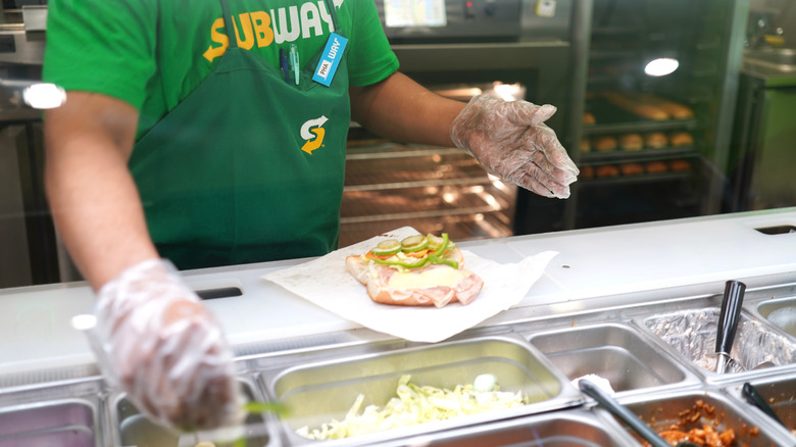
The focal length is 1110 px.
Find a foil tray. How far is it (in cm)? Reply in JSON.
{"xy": [703, 340], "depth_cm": 134.3}
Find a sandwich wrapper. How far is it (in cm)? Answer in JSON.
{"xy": [409, 318], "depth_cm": 125.8}
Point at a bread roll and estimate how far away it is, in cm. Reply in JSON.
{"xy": [416, 282], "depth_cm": 130.5}
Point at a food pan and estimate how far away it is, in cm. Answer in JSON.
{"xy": [423, 367], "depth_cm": 125.1}
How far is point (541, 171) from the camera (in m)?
1.437
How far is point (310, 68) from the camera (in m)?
1.470
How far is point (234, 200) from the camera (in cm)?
146.7
